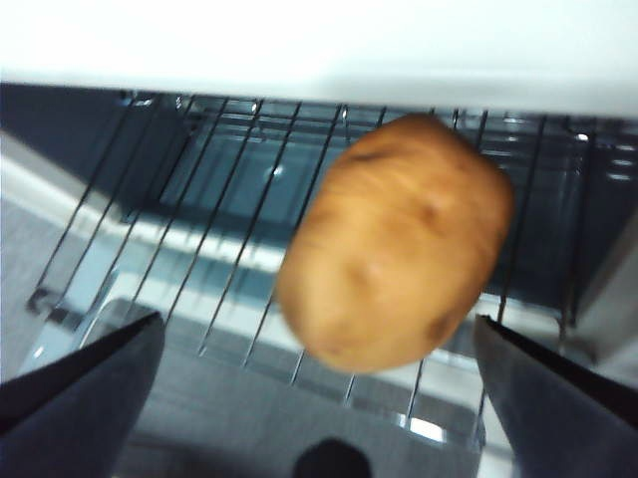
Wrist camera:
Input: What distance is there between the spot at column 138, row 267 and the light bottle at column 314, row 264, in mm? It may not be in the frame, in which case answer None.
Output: None
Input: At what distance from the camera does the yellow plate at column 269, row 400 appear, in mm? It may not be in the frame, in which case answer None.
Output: None
Input: Give a pixel on the potato, and its distance along the optical axis in mm. It may not be in the frame, in which case answer None.
Output: column 396, row 243, 119 mm
Input: Estimate the camera's range to the spot at column 90, row 401. [mm]
Output: 92
